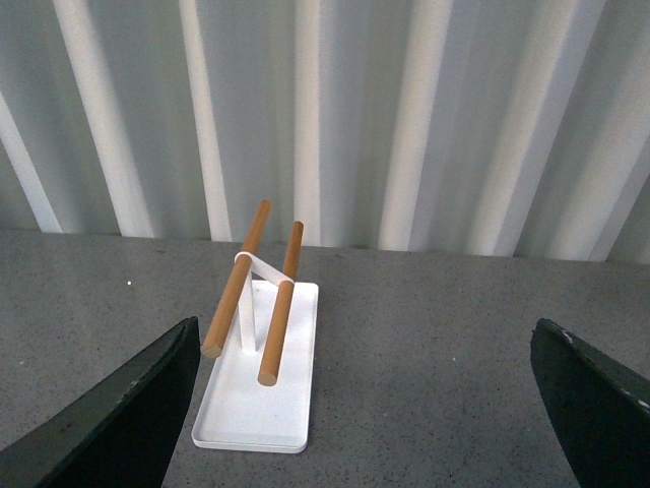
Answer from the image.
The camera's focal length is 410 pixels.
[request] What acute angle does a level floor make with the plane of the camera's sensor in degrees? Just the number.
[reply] 59
